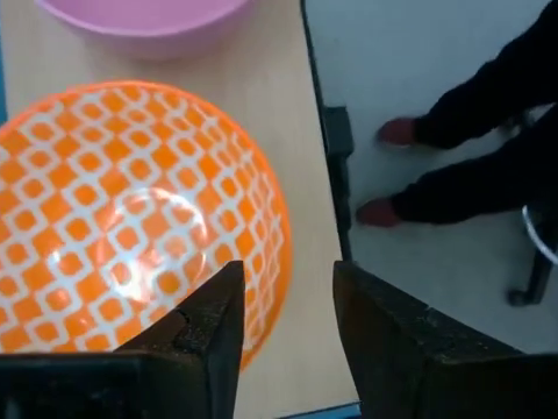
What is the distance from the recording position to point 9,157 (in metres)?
0.134

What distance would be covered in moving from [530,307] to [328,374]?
4.719 feet

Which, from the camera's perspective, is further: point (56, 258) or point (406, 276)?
point (406, 276)

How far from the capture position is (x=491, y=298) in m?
1.350

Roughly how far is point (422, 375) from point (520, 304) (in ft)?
5.149

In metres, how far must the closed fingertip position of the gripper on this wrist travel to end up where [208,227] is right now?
0.082

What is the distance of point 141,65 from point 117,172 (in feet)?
0.340

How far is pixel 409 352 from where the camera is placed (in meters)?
0.066

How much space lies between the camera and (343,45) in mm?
1378

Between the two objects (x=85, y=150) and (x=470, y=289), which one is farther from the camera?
(x=470, y=289)

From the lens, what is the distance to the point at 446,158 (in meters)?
1.383

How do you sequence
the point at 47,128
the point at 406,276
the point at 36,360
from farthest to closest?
1. the point at 406,276
2. the point at 47,128
3. the point at 36,360

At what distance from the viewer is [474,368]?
0.050m

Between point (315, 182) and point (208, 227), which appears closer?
point (208, 227)

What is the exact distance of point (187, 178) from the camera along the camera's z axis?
177mm

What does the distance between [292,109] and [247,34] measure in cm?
6.0

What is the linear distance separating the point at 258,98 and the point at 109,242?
0.439 feet

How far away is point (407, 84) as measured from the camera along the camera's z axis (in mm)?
1400

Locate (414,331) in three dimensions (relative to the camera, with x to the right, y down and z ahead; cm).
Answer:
(2.3, 2.1, 6.6)

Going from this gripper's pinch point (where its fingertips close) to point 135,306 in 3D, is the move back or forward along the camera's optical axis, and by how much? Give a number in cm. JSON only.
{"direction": "forward", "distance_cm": 6.4}

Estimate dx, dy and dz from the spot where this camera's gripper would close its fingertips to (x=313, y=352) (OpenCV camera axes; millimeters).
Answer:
(18, 69, 126)

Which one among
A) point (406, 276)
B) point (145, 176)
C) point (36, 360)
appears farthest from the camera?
point (406, 276)

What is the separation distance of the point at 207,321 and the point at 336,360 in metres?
0.192

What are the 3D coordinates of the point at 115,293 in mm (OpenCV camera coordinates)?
(-77, 40, 172)

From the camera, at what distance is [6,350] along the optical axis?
0.434ft

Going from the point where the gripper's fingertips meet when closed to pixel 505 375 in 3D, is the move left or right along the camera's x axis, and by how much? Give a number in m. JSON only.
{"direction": "right", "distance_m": 0.023}

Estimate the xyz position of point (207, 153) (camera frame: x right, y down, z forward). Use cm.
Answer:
(-3.1, -2.5, 16.3)
